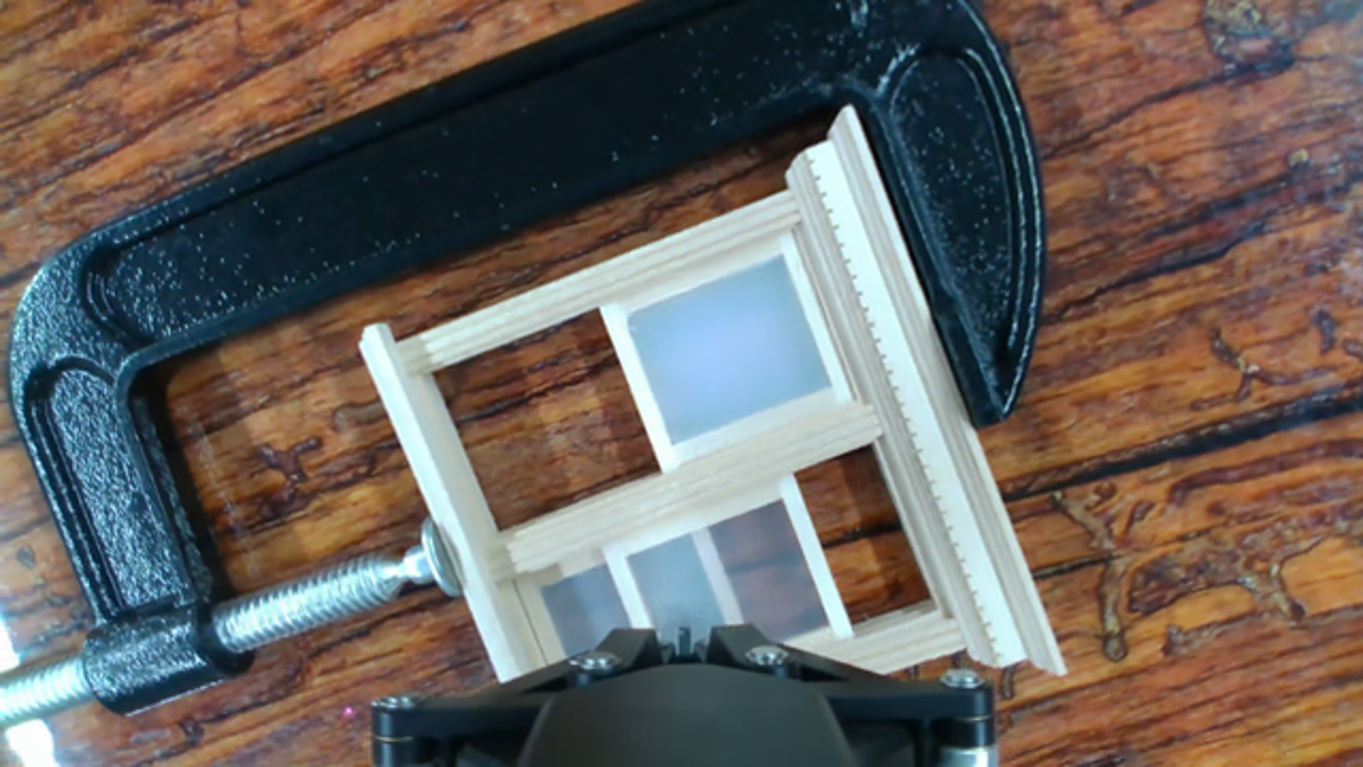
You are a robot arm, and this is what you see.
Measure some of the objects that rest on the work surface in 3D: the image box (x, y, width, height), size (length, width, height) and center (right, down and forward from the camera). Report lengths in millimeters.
- miniature wooden window frame: [360, 109, 705, 571], [152, 147, 23], [8, 29, 274] mm

